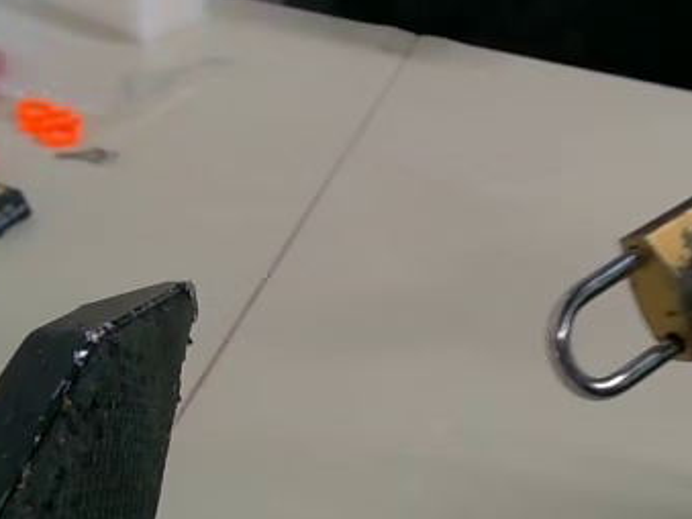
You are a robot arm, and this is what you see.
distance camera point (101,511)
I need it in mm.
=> 74 millimeters.
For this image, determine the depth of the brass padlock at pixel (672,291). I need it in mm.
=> 117 millimeters.
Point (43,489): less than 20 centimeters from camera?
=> Yes.
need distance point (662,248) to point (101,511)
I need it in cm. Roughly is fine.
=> 9 centimeters.
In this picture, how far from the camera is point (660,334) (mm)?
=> 122 millimeters.
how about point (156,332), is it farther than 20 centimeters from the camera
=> No.
